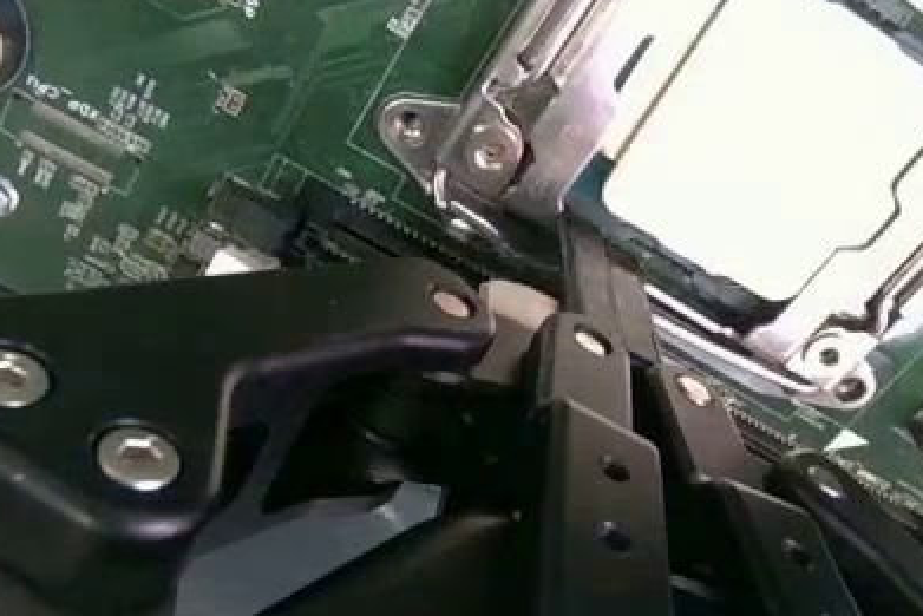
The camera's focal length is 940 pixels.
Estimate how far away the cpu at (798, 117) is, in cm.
13.8
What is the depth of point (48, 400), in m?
0.071
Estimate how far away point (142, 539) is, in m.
0.066
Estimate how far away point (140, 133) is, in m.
0.149
